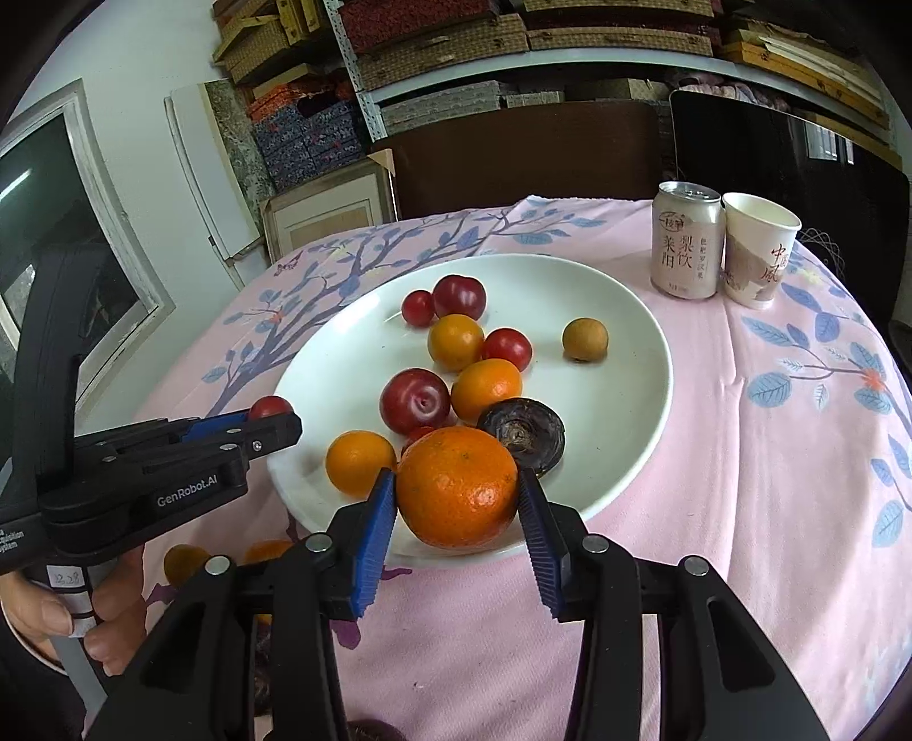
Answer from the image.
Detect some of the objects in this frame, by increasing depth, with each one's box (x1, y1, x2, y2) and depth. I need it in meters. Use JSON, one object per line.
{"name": "black dried fruit", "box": [477, 397, 565, 477], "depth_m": 0.158}
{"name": "white plate", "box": [267, 254, 672, 565], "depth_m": 0.180}
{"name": "beige drink can", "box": [651, 181, 726, 299], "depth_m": 0.197}
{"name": "brown wooden chair", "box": [373, 101, 661, 218], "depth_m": 0.872}
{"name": "blue patterned box", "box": [306, 101, 355, 130], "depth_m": 0.931}
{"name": "blue patterned box", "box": [254, 104, 307, 156], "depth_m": 1.001}
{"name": "wooden picture frame", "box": [261, 149, 399, 264], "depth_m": 1.026}

